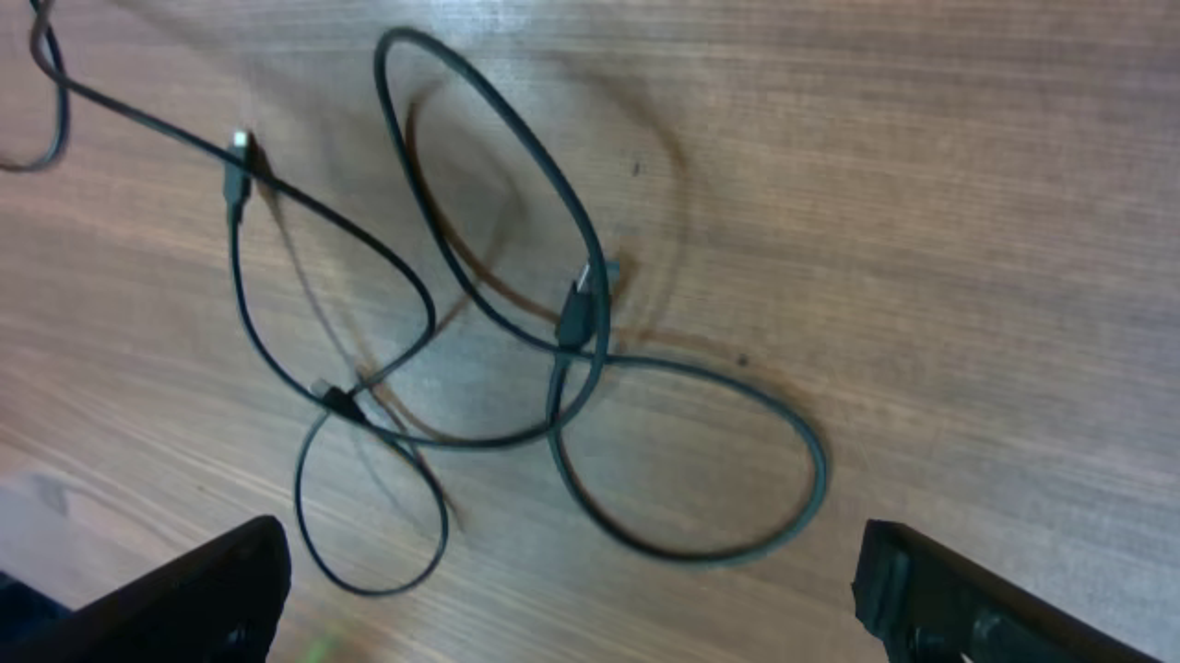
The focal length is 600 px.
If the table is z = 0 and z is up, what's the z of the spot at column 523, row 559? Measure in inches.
0.0 inches

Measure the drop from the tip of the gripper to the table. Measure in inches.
5.0 inches

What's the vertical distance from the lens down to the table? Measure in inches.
7.7 inches

